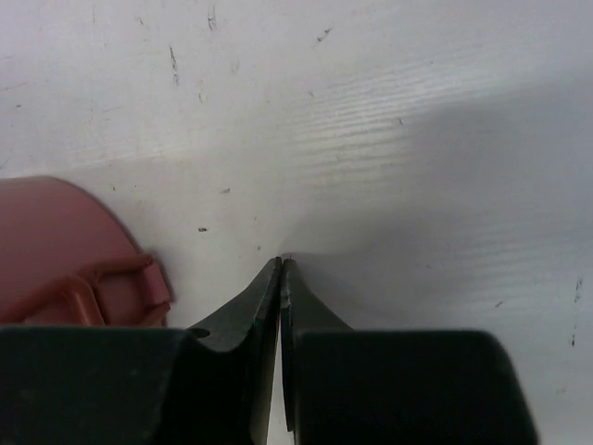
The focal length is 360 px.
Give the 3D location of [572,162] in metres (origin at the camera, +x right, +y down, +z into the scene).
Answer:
(0.085, -0.020, 0.111)

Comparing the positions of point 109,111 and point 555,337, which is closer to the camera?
point 555,337

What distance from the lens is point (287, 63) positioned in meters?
0.133

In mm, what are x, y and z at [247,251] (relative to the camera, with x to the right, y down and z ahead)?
(-21, 10, 156)

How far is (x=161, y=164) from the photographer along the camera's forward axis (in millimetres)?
161

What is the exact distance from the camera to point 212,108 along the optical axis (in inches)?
5.79

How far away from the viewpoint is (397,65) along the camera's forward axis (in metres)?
0.121

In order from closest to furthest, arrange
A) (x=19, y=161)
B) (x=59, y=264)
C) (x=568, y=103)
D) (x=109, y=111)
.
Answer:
(x=568, y=103) → (x=59, y=264) → (x=109, y=111) → (x=19, y=161)

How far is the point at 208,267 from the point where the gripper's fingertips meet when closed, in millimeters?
37

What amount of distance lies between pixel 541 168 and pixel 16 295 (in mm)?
172

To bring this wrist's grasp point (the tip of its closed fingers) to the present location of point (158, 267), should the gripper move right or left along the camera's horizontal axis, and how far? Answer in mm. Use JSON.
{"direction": "left", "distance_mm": 59}

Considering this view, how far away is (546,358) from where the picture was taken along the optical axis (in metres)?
0.125

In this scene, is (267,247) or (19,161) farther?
(19,161)

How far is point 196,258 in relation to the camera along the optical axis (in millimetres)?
166

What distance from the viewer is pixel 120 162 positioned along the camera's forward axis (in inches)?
6.63

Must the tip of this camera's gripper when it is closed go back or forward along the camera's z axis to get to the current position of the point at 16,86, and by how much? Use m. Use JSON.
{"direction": "forward", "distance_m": 0.030}

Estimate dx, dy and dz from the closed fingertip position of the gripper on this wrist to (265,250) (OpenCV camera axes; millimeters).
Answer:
(-7, -7, 4)

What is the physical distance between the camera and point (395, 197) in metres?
0.131

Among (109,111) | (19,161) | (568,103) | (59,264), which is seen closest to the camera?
(568,103)

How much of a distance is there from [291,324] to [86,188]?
14.6cm

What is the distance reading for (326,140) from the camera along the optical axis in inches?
5.30

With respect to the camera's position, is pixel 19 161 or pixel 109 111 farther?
pixel 19 161

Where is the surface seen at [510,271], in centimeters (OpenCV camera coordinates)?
(7.3, 1.5, 12.3)

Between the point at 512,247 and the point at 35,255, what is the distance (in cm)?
16.7

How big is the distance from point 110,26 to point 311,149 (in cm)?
10.5
